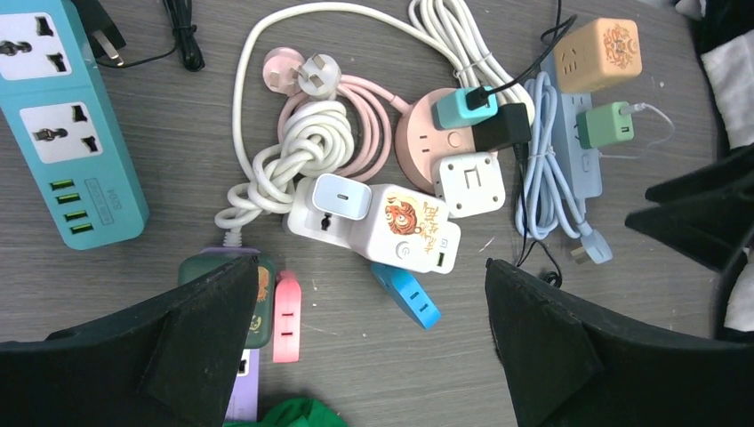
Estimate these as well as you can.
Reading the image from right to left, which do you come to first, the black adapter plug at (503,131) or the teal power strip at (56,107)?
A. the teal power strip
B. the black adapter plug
B
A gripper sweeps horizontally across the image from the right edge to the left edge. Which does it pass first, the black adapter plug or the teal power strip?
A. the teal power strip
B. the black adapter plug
B
